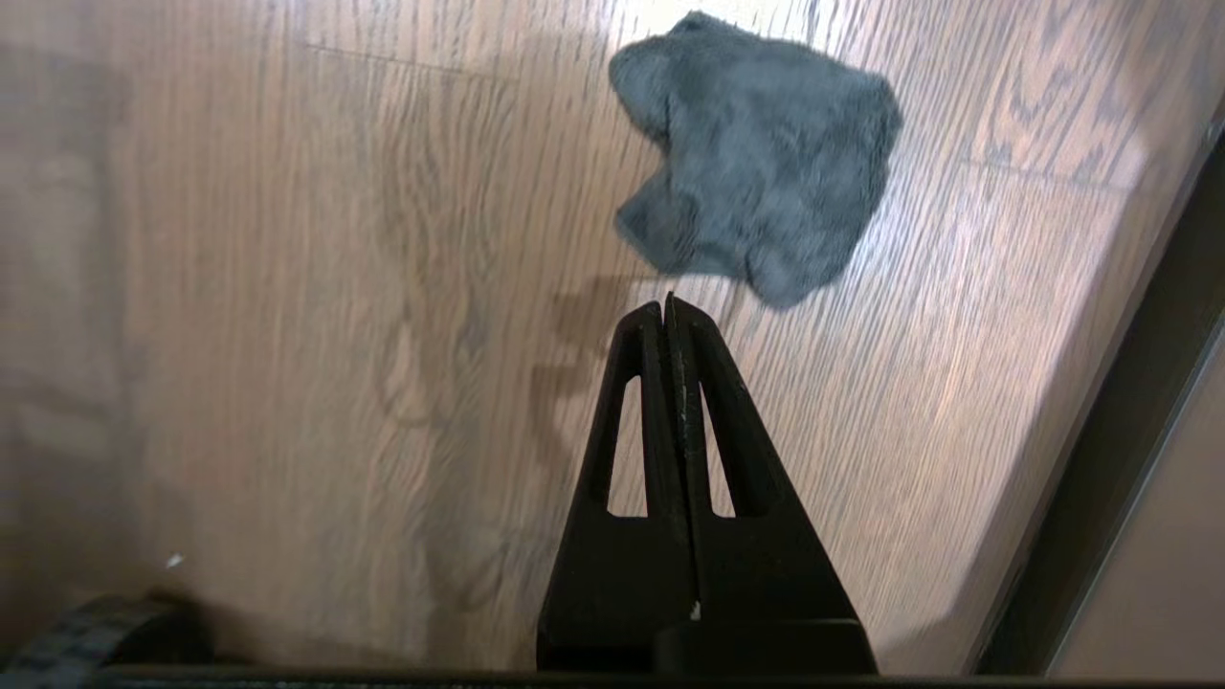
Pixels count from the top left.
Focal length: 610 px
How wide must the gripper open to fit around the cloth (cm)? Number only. 13.7
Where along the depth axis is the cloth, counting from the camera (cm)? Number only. 29.0
